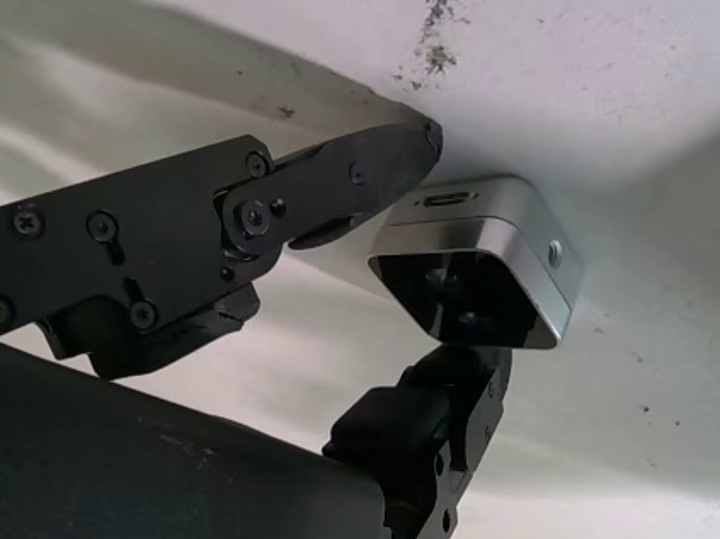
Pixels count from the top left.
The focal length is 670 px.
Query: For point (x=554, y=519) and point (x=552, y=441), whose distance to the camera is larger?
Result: Point (x=554, y=519).
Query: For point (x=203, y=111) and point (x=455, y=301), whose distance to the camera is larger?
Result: Point (x=203, y=111).
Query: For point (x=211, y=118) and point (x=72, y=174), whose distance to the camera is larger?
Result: Point (x=72, y=174).
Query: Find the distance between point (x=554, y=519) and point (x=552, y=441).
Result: 119 mm.
